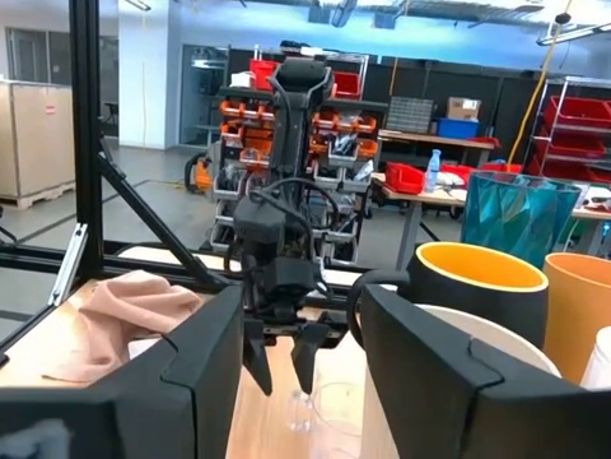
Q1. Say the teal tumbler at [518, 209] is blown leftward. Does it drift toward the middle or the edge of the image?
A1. The middle

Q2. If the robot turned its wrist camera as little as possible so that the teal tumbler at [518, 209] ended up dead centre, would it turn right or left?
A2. Right

